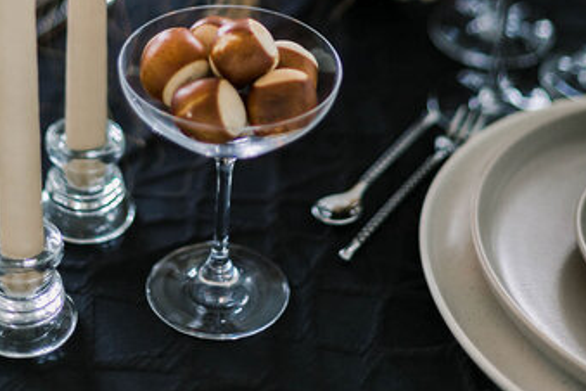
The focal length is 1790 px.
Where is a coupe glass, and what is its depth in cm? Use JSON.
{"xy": [218, 263], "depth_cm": 85.1}
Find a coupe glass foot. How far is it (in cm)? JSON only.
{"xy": [218, 319], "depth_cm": 83.1}
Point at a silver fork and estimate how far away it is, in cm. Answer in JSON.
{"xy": [439, 151], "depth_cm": 95.6}
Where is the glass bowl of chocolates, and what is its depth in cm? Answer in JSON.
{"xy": [225, 123], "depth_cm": 76.2}
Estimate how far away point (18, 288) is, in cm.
80.8
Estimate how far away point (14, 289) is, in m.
0.808
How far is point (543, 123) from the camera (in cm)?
92.2
